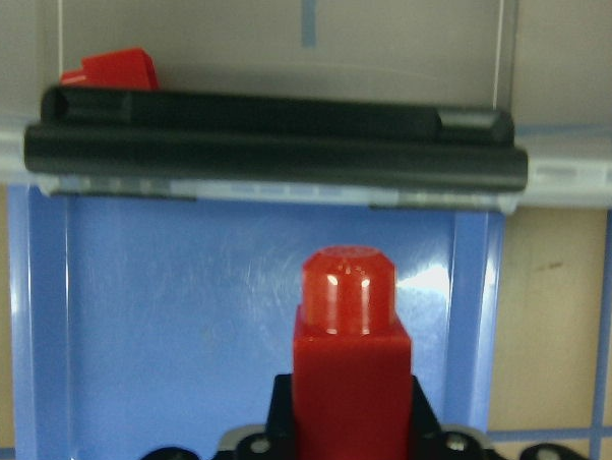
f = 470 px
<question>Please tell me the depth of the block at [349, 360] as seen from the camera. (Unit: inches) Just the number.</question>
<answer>5.0</answer>
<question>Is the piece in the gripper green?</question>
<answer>No, it's red.</answer>
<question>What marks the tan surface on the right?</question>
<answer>It has blue lines running across it.</answer>
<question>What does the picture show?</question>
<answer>A gripper holds a red lego-like piece over a blue tray, with a long black bar lying across the tray's edge and another red piece in a greyish container beyond it.</answer>
